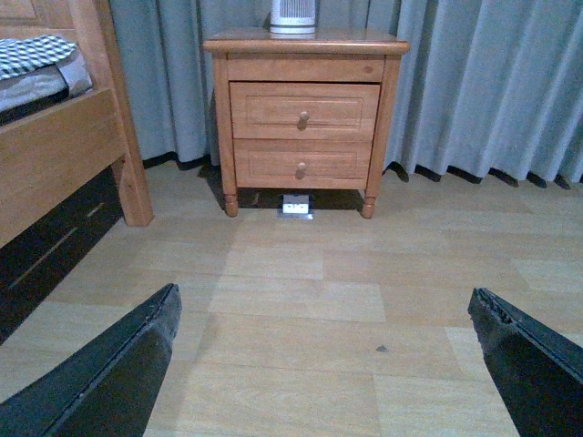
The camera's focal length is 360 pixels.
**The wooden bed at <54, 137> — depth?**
26.7 inches.

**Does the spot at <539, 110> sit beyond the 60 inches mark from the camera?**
No.

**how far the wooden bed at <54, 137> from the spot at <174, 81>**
21.7 inches.

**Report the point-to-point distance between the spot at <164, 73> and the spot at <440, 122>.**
36.2 inches.

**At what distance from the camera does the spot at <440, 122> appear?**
47.6 inches.

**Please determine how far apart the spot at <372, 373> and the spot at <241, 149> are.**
24.7 inches.

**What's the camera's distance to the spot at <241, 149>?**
38.1 inches.

